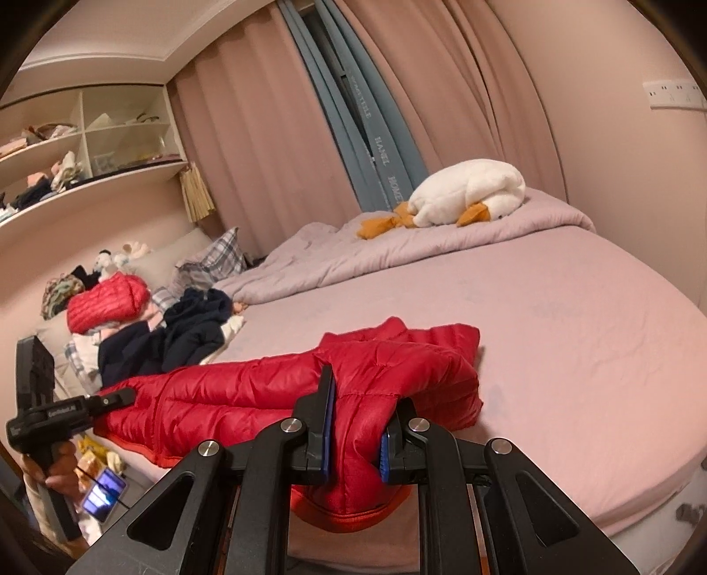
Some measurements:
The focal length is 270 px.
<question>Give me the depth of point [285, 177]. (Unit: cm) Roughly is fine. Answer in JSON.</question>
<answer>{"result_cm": 160}</answer>
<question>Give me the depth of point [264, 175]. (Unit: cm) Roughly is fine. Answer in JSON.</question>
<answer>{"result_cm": 161}</answer>
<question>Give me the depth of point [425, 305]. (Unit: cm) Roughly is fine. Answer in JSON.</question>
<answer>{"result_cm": 62}</answer>
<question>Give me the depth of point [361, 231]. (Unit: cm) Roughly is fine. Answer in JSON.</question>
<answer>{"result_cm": 123}</answer>
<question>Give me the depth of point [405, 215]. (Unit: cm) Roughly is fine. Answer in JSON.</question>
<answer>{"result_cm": 112}</answer>
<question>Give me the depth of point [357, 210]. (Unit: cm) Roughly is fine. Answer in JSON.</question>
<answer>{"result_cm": 161}</answer>
